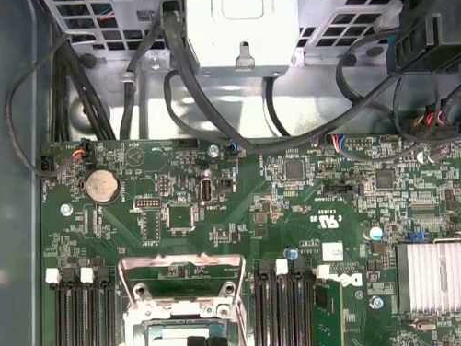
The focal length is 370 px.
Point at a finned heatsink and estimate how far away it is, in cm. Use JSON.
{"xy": [437, 277], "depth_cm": 21.9}
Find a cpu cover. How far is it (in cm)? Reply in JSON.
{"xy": [184, 259], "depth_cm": 22.8}
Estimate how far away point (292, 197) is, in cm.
23.3
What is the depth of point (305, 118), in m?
0.249
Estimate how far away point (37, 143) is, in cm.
23.1
